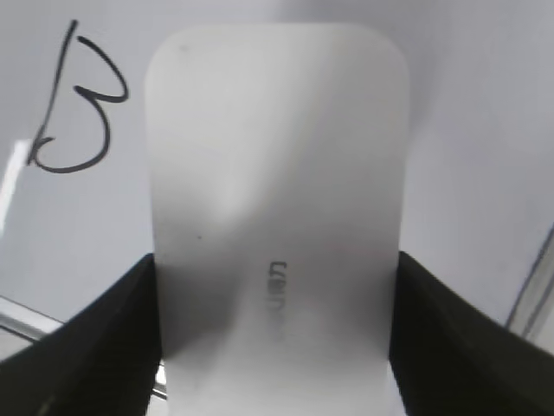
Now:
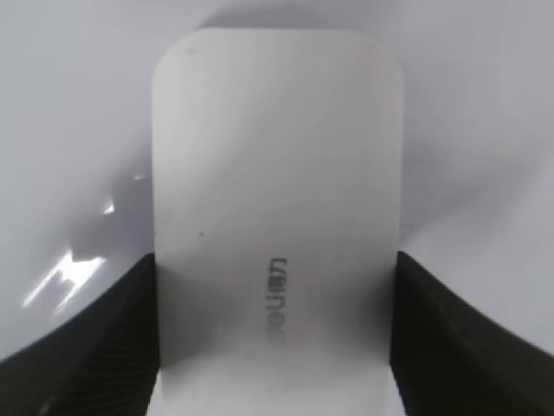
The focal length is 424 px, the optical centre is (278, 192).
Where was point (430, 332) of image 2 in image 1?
on the gripper
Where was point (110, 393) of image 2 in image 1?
on the gripper
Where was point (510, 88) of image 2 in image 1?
out of view
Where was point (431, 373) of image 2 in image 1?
on the gripper
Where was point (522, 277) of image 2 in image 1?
[297, 17]
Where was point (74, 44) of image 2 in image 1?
out of view
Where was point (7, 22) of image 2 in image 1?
out of view
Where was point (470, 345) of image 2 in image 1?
on the gripper
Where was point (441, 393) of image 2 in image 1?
on the gripper
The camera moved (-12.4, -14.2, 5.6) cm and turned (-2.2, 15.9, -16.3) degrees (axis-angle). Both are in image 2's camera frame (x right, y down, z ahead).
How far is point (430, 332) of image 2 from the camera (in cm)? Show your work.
Same point in image 1: it moves with the camera, so can't triangulate
Depth by eye ≈ 8.8 cm
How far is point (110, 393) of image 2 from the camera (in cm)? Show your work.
Same point in image 1: it moves with the camera, so can't triangulate
Depth by eye ≈ 7.7 cm
